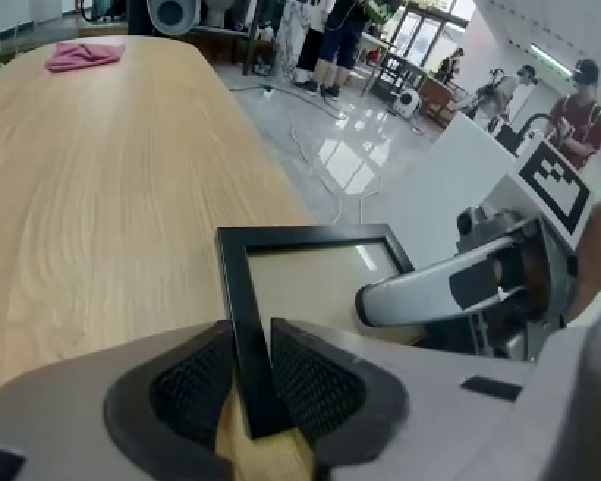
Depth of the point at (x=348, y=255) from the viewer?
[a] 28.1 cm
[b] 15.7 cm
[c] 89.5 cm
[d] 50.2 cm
[b] 15.7 cm
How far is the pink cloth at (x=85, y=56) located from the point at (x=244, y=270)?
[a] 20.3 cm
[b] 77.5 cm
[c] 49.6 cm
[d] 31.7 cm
[c] 49.6 cm
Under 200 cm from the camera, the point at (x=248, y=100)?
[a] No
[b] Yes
[b] Yes
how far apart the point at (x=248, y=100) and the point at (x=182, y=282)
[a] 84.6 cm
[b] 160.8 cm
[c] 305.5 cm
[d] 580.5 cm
[b] 160.8 cm
